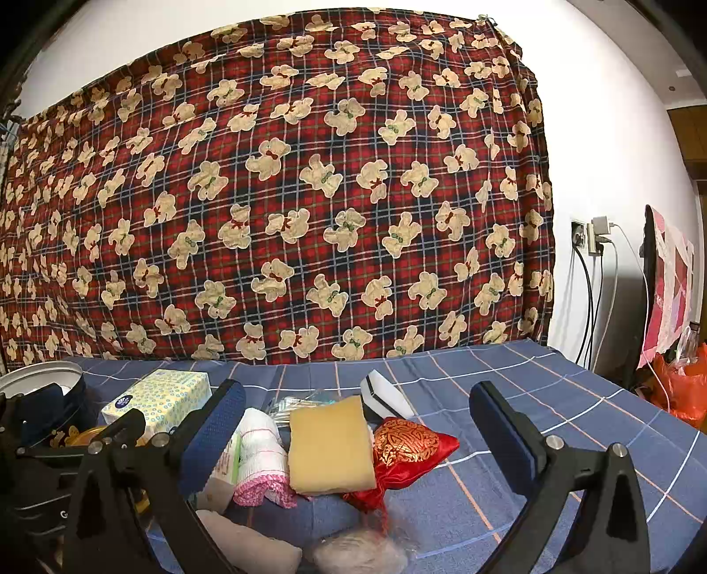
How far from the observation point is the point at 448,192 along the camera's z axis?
47.0 centimetres

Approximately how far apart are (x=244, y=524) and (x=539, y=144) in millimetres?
809

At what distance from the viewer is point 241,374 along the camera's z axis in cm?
41.7

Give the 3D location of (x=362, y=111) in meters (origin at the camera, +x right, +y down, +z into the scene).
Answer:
(0.010, -0.350, 0.404)

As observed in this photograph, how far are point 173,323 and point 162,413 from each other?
0.269m

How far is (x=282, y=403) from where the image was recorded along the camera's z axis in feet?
0.976

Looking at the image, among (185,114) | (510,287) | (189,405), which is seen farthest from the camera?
(510,287)

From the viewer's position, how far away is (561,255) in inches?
21.83

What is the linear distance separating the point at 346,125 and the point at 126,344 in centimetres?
61.5

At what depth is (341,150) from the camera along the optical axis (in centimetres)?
42.1

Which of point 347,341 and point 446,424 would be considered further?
point 347,341

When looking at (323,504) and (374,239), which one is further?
(374,239)

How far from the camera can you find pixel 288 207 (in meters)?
0.424

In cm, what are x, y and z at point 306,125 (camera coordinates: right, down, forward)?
(-8.5, -30.6, 38.5)

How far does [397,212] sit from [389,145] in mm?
130

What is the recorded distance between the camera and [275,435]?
0.220 meters

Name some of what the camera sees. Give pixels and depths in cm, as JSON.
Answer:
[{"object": "rolled white cloth", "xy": [261, 446], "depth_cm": 19.0}, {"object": "yellow sponge", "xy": [329, 446], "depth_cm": 16.3}, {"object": "red pouch", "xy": [408, 446], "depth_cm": 21.2}, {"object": "blue checked tablecloth", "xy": [552, 397], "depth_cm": 30.3}]

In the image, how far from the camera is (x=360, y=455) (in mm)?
156
